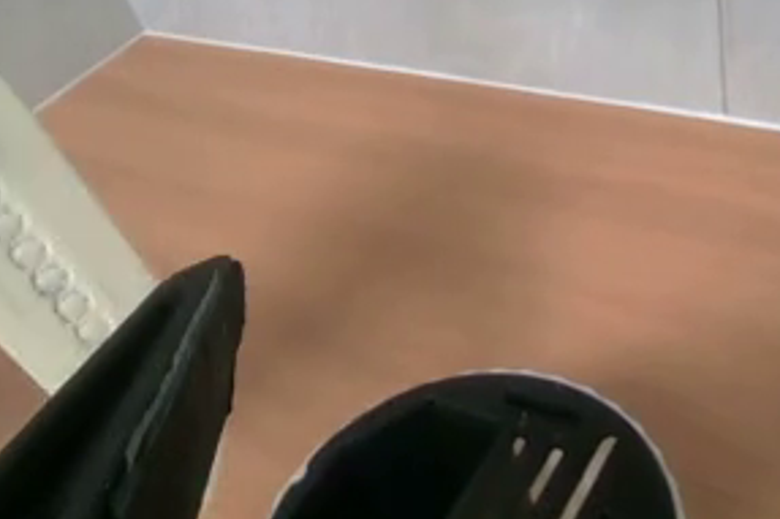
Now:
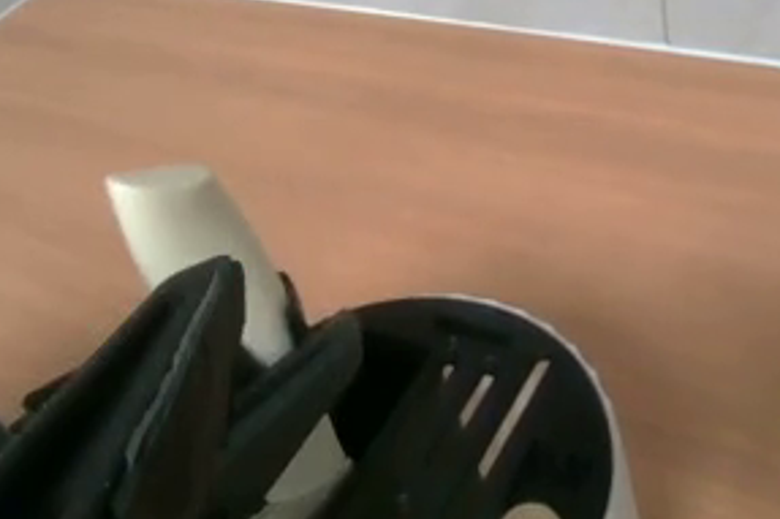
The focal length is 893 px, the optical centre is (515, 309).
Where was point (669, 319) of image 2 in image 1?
[726, 386]
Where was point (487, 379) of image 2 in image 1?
[556, 453]
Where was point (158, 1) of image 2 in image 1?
[236, 60]
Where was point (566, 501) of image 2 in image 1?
out of view
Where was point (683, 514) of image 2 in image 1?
out of view
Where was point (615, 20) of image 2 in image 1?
[675, 88]
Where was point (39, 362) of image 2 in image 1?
hidden
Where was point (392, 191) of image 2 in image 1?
[456, 251]
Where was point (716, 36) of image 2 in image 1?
[774, 106]
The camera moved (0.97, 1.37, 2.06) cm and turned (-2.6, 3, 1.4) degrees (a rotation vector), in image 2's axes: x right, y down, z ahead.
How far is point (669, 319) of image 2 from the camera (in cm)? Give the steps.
Match in image 1: (726, 386)
Lens distortion: small
Corrected for the turn = (726, 386) rotated by (2.6, -3, -1.4) degrees = (678, 340)
Parallax in y = 340 - 319 = 21 px
Pixels from centre = 340 - 309 = 31 px
Depth = (focal length * move down - pixels from centre * move ahead) / parallax = (893 * 1.37 - 31 * 2.06) / 21 = (1223.41 - 63.86) / 21 = 1159.55 / 21 = 55.2 cm
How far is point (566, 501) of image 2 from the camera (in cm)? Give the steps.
Match in image 1: out of view, so can't triangulate
Depth by eye ~ 26.2 cm
